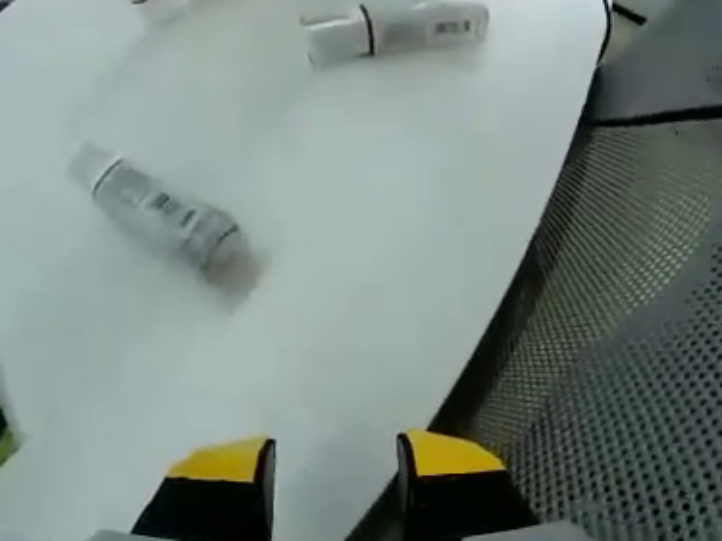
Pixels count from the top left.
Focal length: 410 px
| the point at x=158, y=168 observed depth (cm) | 20 |
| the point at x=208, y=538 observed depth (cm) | 6 |
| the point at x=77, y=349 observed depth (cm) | 16 |
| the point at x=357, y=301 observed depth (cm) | 16 |
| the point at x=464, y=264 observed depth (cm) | 17 |
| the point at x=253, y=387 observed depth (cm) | 15 |
